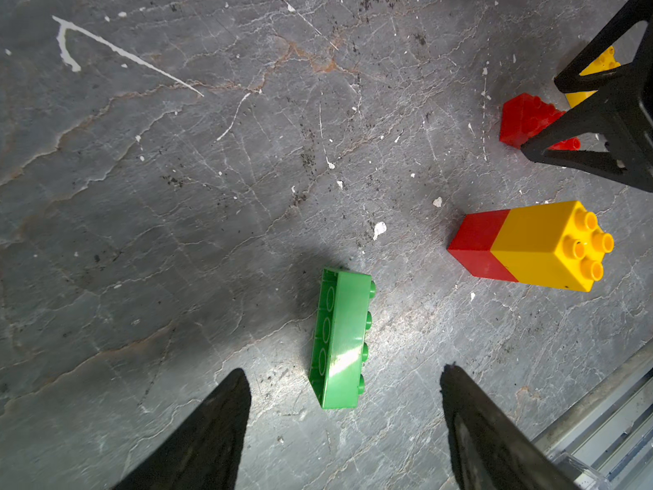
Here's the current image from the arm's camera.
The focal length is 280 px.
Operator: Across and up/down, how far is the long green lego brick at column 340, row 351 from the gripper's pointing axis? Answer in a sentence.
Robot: The sideways and vertical offset from the gripper's axis to the long green lego brick at column 340, row 351 is 3 mm to the left and 26 mm down.
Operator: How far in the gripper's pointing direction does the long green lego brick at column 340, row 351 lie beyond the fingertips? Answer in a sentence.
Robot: For the fingertips to be even with the long green lego brick at column 340, row 351, the arm must advance 37 mm.
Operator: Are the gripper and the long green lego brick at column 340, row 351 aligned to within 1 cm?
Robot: no
